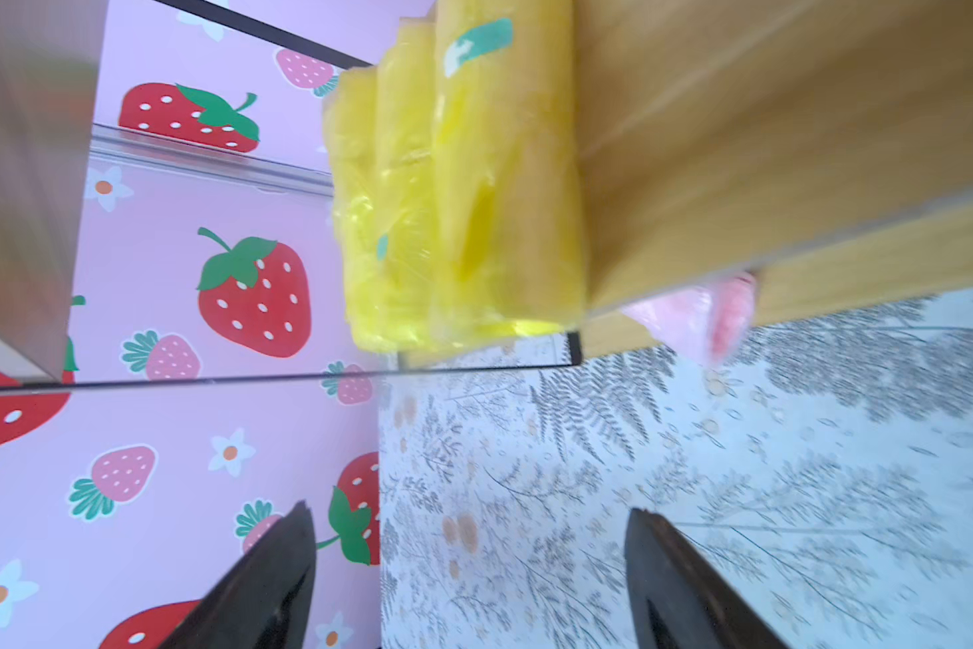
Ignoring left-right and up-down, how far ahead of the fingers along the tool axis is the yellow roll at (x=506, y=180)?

About 7.8 centimetres.

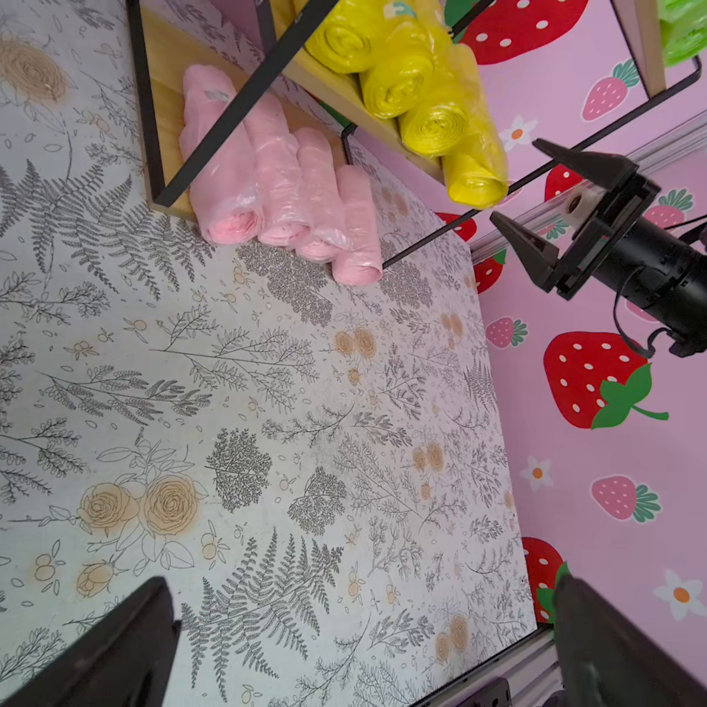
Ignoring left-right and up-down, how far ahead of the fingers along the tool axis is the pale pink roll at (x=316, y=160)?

About 41.4 centimetres.

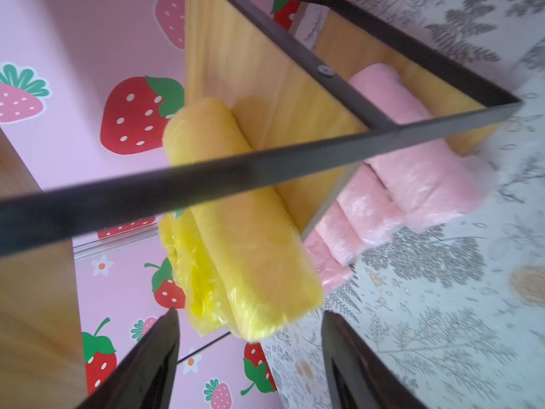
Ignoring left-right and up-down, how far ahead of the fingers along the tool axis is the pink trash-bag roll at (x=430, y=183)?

About 10.0 centimetres.

